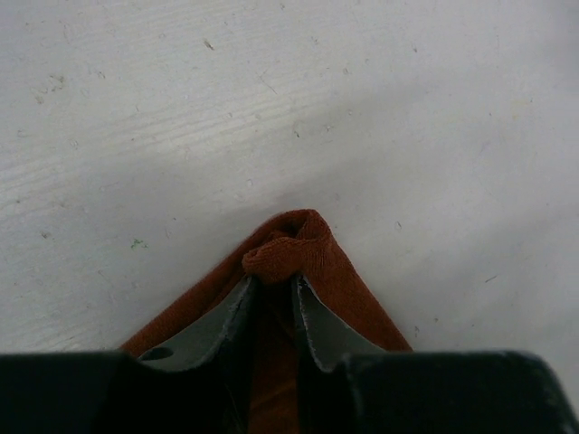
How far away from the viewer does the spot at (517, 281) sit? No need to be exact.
~23 cm

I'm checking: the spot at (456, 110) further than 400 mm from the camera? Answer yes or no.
no

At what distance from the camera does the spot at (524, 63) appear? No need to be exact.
~21 cm

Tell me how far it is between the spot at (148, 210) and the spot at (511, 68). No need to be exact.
~22 cm

